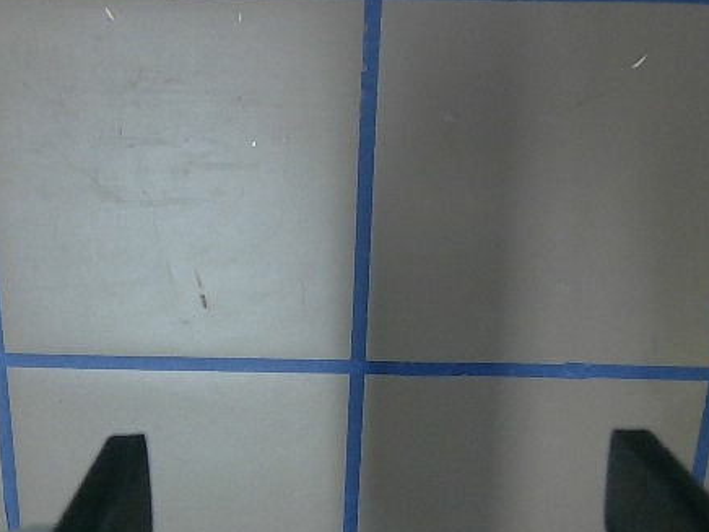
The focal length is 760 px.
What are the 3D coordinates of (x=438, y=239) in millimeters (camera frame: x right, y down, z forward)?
(53, -17, 485)

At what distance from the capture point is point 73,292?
485 mm

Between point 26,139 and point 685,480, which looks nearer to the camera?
point 685,480

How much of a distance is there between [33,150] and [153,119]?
0.254 feet

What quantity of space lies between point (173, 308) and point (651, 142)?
0.317 metres

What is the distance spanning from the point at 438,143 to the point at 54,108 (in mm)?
234

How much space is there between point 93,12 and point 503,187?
267 millimetres

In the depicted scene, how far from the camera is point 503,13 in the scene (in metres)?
0.448

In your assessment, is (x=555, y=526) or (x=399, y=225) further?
(x=555, y=526)

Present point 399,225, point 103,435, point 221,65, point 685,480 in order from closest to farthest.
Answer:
point 685,480 → point 221,65 → point 399,225 → point 103,435

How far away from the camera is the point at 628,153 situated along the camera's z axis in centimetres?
47.4

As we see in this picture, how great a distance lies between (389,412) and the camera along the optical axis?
1.695 ft

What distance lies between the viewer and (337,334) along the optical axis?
50.0cm

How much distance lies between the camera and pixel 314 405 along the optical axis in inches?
20.22

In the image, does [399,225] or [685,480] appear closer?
[685,480]

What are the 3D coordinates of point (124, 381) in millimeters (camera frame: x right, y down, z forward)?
(-154, 77, 504)

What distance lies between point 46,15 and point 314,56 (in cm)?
15.9

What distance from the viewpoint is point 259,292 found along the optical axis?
0.490 meters

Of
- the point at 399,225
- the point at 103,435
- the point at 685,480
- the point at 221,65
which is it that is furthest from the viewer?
the point at 103,435

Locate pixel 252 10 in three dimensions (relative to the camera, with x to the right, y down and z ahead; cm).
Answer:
(-5.9, -14.9, 44.2)

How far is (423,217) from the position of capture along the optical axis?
0.480 metres

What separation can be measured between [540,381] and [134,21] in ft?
1.128

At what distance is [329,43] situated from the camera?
449 millimetres
